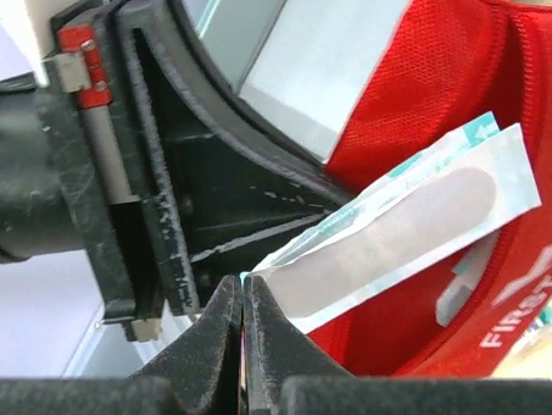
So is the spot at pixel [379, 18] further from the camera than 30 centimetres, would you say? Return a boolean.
True

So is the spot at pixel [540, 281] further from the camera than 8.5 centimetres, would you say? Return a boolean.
True

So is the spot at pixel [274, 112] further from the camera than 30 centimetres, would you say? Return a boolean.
True

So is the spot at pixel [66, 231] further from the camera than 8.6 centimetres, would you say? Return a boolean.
True

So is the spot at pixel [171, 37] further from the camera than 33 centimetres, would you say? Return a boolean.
False

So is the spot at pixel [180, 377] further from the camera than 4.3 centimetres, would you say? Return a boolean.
True

